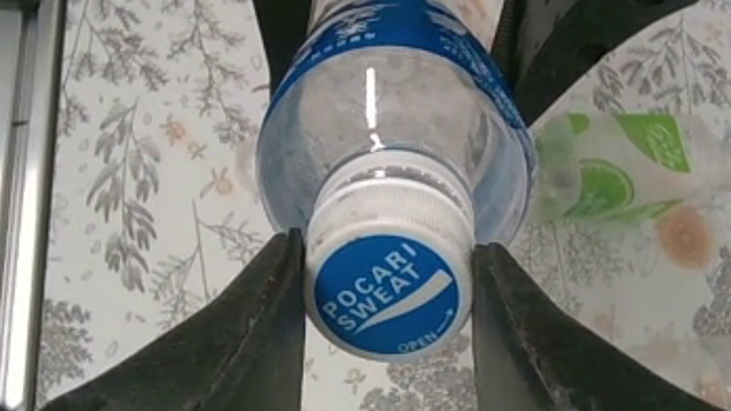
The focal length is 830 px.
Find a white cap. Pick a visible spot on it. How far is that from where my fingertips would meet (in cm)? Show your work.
Where the fingertips would meet: pixel (392, 259), depth ≈ 14.9 cm
White cap: pixel (390, 224), depth ≈ 13.4 cm
Ahead = object depth - fingertip depth = 13.4 - 14.9 = -1.5 cm
Right of the fingertips ≈ 0.0 cm
Down from the fingertips ≈ -0.8 cm
Distance = √(ahead² + right² + down²) = √((-1.5)² + 0.0² + (-0.8)²) = 1.7 cm
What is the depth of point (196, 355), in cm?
9.1
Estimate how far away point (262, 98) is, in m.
0.489
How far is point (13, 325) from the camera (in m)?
0.401
